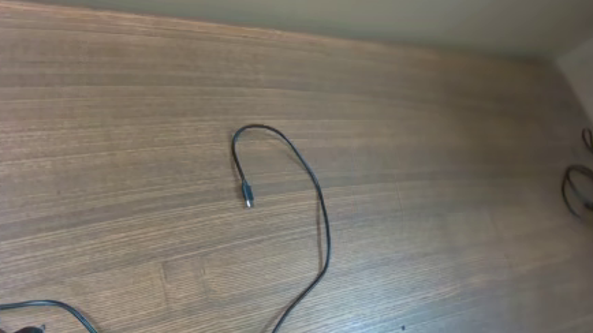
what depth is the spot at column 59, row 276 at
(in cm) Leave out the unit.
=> 33
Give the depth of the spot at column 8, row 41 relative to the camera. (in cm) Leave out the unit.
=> 40
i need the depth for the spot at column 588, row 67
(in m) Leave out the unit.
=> 1.00
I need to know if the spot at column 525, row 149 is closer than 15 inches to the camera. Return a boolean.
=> False
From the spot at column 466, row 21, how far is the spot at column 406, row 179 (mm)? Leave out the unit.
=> 334
